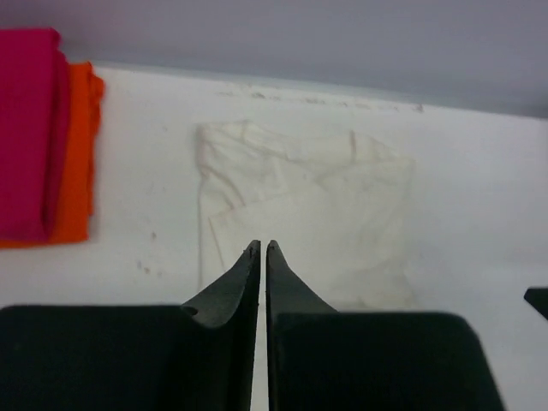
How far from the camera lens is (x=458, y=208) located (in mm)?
448

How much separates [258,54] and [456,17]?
8.64 inches

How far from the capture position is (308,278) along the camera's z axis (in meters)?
0.389

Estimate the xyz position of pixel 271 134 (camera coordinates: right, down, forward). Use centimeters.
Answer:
(-1.0, -9.2, 42.1)

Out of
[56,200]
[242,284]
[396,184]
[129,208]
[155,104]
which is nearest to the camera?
[242,284]

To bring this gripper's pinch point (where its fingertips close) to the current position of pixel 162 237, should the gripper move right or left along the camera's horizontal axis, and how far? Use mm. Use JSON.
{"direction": "left", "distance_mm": 122}

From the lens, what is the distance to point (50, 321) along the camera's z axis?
0.111 ft

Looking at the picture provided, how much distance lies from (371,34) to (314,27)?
0.065 m

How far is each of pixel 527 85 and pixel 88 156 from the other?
1.866 ft

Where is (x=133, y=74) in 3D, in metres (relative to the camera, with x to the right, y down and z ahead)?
(-0.180, -0.165, 0.408)

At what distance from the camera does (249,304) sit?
0.270 ft

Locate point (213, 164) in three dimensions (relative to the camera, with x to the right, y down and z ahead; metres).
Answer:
(-0.079, -0.052, 0.398)

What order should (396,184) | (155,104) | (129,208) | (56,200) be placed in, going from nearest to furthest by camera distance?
(56,200) → (129,208) → (155,104) → (396,184)

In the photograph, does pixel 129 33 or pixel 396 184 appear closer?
pixel 129 33

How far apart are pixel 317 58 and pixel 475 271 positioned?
341 millimetres

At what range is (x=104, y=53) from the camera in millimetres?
401

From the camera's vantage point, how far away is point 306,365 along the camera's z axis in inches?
1.22

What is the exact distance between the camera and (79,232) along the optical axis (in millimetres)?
338

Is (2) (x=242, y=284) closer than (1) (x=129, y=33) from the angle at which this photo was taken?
Yes

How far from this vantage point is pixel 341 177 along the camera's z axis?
425 millimetres

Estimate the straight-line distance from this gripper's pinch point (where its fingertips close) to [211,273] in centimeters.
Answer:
23.6

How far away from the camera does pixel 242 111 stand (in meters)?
0.421

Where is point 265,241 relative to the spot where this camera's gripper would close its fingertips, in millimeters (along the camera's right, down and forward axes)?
(-8, 15, 241)

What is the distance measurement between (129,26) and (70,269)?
0.269 meters

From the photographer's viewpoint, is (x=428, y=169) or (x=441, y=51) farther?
(x=428, y=169)

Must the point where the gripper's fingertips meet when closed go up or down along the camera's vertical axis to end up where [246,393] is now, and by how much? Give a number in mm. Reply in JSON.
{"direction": "down", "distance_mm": 19}
